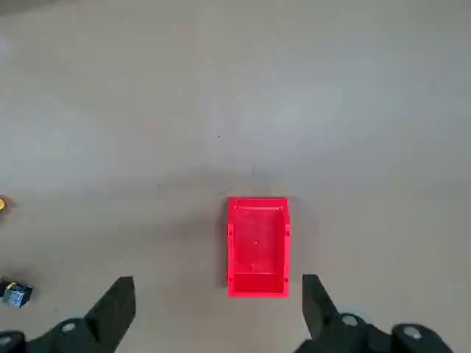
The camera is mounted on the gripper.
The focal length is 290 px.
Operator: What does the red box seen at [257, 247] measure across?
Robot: 11.3 cm
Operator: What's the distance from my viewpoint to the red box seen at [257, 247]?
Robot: 58.0 cm
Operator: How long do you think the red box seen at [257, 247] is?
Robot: 18.8 cm
